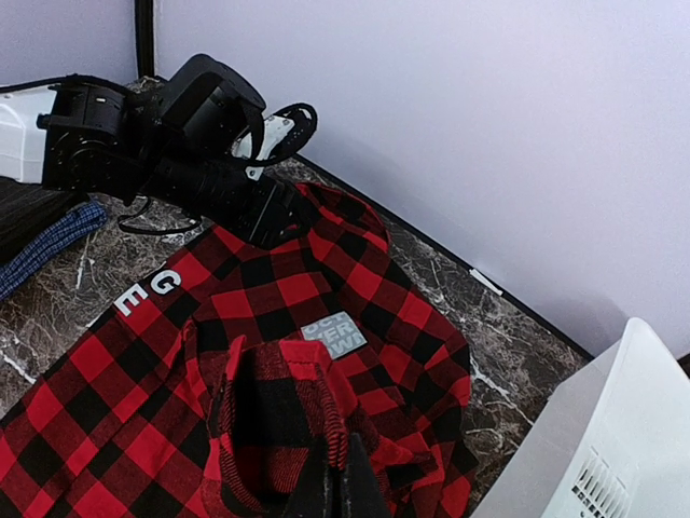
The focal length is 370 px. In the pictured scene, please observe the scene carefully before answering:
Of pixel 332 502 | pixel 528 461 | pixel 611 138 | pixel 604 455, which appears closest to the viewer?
pixel 332 502

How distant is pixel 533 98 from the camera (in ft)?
1.20

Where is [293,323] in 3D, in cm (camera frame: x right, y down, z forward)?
(-4.5, 6.9, 39.4)

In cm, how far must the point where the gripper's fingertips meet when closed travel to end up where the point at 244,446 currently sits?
3.9

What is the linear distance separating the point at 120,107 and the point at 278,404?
25.0cm

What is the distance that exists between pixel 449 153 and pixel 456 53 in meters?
0.14

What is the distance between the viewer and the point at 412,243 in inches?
21.22

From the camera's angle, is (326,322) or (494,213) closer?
(326,322)

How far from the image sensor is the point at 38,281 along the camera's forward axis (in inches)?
14.01

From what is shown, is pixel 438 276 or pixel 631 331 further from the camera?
pixel 438 276

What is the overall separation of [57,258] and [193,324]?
0.22 meters

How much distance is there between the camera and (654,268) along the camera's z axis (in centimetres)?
37.9

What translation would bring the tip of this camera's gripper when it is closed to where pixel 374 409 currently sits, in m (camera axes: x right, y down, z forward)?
(0.037, 0.091, 0.239)

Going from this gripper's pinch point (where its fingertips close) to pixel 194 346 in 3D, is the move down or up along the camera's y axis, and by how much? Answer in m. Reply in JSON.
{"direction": "down", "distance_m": 0.034}

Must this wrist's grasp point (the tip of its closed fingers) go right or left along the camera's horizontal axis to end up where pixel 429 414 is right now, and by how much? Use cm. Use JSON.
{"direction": "right", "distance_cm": 10.3}

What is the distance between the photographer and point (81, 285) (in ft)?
1.22

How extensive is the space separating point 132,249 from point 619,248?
64.5 centimetres

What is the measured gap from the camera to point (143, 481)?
27.1 cm

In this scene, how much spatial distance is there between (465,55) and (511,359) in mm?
402

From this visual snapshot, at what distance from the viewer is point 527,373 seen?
1.482 feet

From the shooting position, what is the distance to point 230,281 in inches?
16.33

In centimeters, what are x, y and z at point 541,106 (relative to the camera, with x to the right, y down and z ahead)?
(24.4, -18.1, 36.4)

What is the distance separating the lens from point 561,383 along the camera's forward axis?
415mm

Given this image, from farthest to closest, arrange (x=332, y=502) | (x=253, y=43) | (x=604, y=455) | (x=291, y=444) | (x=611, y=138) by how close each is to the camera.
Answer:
(x=253, y=43) > (x=604, y=455) > (x=611, y=138) > (x=291, y=444) > (x=332, y=502)

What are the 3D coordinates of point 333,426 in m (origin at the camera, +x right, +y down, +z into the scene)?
(0.000, 0.041, 0.085)

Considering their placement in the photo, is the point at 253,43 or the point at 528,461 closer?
the point at 528,461

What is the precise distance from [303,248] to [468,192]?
0.24 meters
